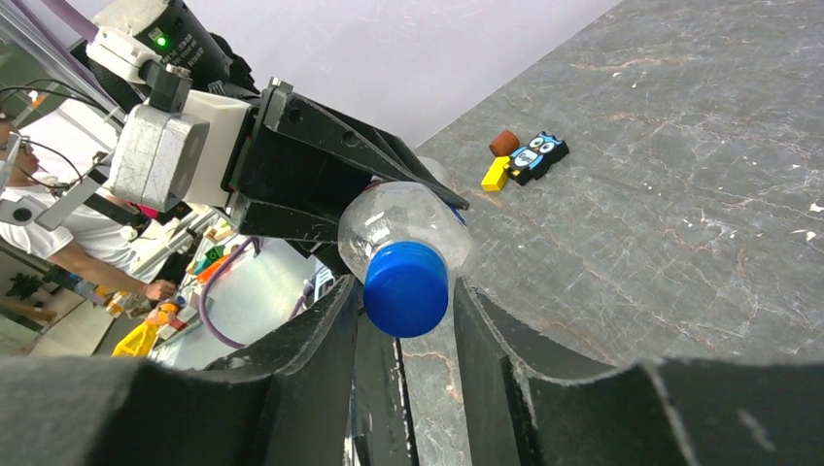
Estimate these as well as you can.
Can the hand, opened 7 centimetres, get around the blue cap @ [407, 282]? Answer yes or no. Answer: Yes
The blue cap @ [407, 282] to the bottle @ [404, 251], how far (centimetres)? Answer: 1.2 centimetres
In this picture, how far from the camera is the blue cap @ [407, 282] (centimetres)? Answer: 14.1 centimetres
